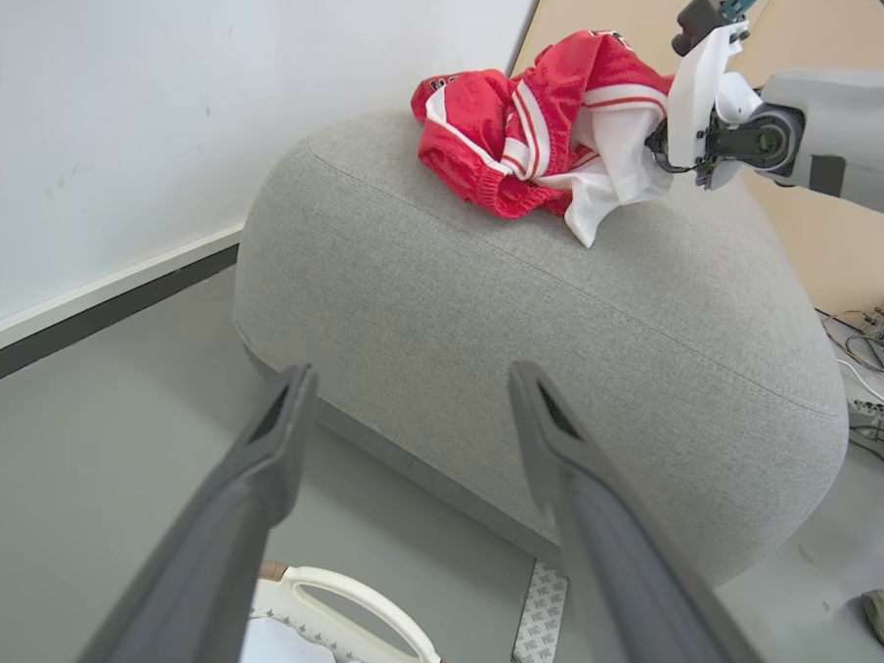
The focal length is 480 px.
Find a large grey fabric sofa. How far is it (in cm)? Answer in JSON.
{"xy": [556, 336], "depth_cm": 36.3}
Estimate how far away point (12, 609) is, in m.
0.366
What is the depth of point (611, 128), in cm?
36.3
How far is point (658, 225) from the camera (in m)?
0.423
